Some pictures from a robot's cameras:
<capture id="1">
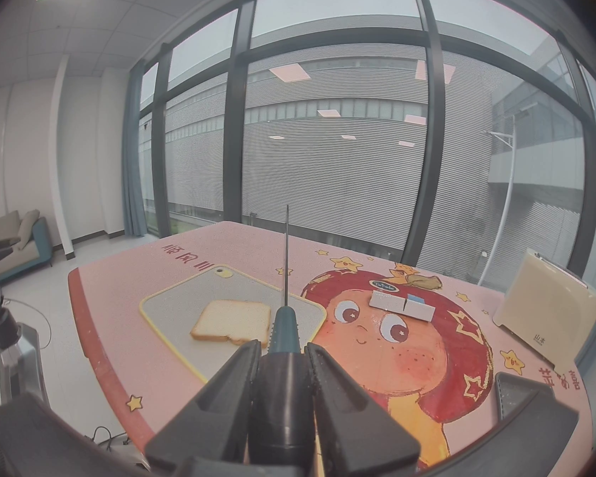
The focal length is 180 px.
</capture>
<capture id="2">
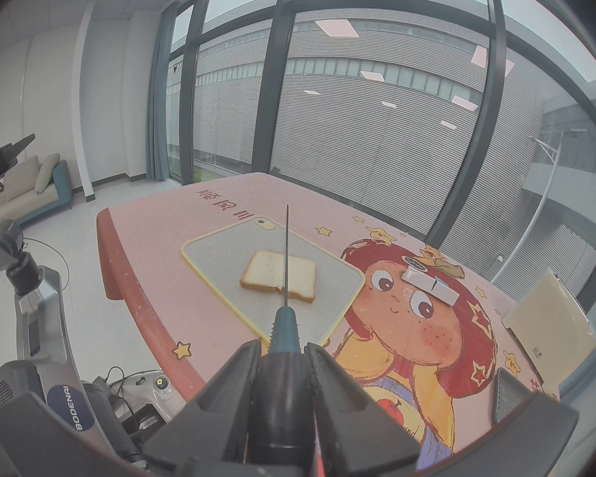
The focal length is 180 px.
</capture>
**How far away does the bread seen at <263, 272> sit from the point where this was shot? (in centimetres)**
approximately 25.1cm

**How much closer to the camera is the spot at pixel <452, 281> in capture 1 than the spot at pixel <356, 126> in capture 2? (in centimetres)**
70.2cm

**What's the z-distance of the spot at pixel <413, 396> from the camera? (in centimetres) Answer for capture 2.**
approximately 14.6cm

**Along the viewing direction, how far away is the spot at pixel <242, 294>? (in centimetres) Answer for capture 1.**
approximately 30.6cm

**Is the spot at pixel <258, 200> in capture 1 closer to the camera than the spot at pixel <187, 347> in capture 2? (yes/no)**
no

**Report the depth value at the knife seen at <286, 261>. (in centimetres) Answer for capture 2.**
approximately 28.1cm

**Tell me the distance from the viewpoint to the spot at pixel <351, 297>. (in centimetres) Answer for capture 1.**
approximately 33.5cm

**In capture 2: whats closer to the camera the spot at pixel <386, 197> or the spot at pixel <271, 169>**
the spot at pixel <386, 197>

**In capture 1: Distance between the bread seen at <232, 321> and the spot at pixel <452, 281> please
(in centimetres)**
approximately 56.0cm

